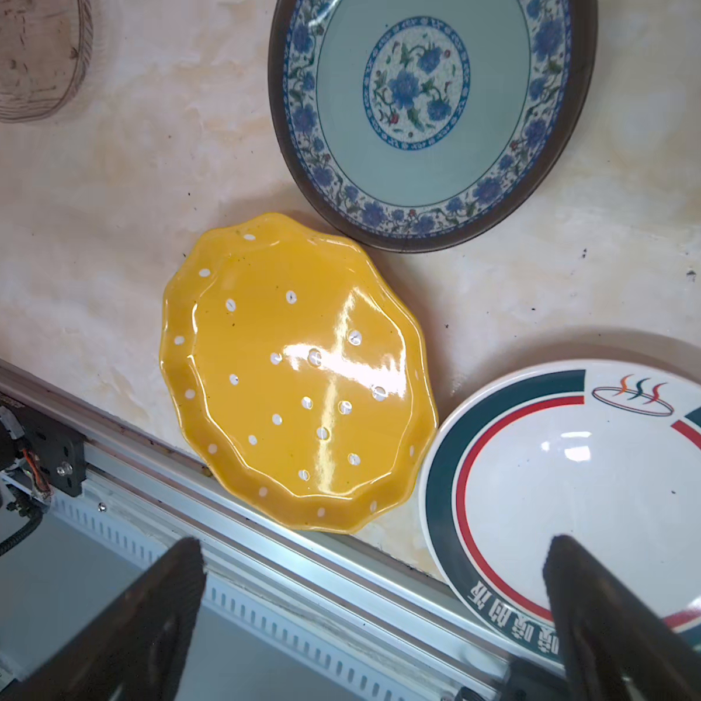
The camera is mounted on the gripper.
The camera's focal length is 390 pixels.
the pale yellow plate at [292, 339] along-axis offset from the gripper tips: 163 millimeters
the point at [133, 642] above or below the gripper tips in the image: below
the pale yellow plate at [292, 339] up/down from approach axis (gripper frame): down 29 millimeters
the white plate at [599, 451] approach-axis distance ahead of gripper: 96 millimeters
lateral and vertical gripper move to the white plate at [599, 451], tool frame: right 121 millimeters, down 57 millimeters
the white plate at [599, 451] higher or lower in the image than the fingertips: higher
